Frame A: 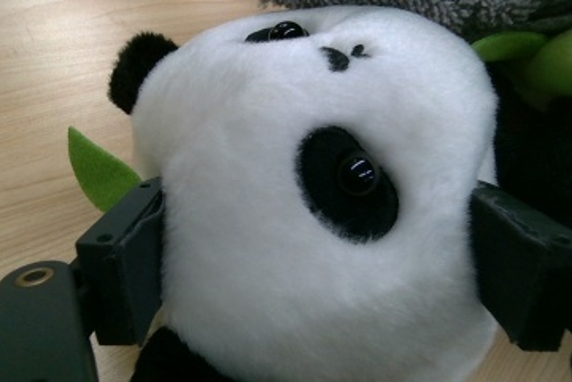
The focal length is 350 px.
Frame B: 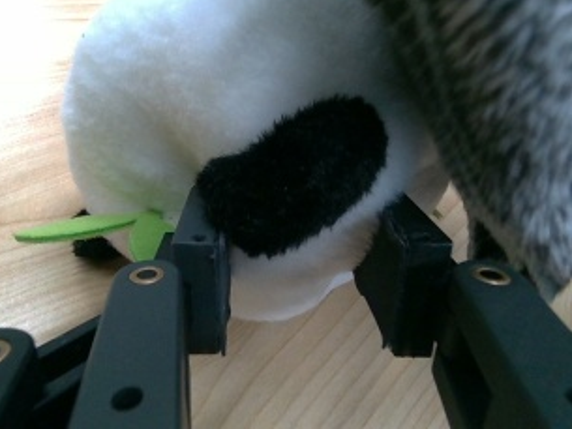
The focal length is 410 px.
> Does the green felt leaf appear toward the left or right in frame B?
left
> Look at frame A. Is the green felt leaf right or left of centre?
right
